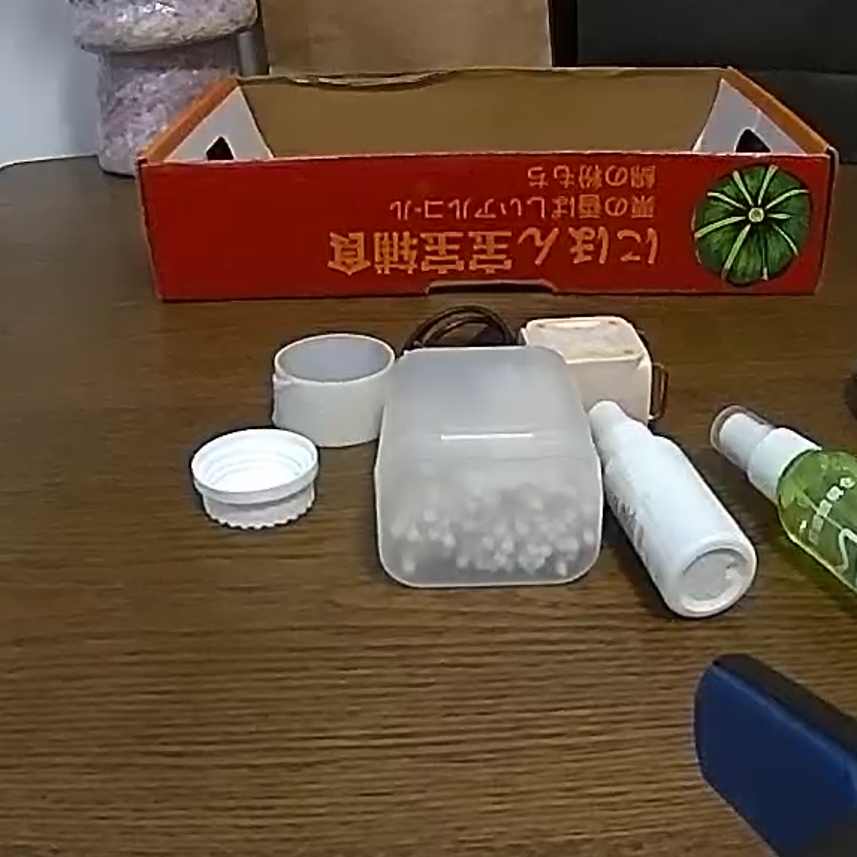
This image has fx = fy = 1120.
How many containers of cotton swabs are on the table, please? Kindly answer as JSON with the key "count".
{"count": 1}
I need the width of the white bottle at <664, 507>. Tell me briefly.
The width across the white bottle at <664, 507> works out to 2.8cm.
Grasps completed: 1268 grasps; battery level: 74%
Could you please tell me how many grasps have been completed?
So far, 1268 grasps have been completed.
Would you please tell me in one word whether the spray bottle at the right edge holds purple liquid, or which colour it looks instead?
Green
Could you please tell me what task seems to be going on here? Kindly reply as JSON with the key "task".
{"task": "tidying small items on a table, perhaps into the open box"}
